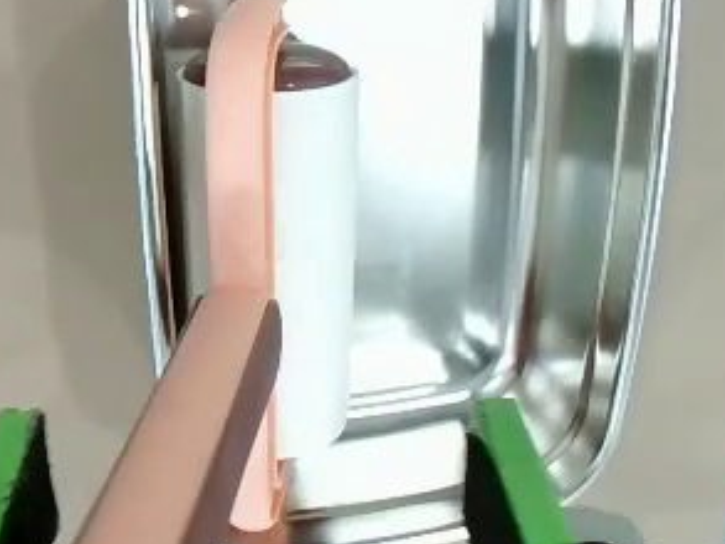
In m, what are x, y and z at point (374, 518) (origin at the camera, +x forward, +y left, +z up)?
(0.253, -0.005, -0.071)

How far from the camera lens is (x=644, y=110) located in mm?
217

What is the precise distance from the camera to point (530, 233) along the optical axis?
27.6 centimetres

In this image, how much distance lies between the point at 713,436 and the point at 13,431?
1.007 ft

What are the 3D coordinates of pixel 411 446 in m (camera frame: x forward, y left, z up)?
(0.286, -0.017, -0.056)

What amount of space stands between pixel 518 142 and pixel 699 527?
0.219 m

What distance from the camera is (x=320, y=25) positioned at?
237 mm

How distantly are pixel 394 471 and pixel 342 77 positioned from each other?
0.133m

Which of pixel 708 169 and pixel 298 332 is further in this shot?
pixel 708 169

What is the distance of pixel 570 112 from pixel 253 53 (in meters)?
0.109

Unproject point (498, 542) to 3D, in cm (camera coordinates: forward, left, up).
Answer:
(12.5, -2.0, -3.9)

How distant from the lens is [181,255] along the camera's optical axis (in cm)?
20.4

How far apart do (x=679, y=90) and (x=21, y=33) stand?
204mm

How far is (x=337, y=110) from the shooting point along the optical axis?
20.0cm

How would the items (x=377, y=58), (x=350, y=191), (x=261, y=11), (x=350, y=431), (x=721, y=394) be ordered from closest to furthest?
(x=261, y=11)
(x=350, y=191)
(x=377, y=58)
(x=350, y=431)
(x=721, y=394)

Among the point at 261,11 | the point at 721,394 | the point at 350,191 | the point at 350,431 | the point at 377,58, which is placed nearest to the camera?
the point at 261,11

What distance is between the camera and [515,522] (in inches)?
4.66

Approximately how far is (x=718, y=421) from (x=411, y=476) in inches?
5.95

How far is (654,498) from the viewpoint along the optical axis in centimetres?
36.0

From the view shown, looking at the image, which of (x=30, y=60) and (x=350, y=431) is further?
(x=350, y=431)

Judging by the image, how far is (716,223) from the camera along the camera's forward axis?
0.307 meters

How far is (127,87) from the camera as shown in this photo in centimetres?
22.9
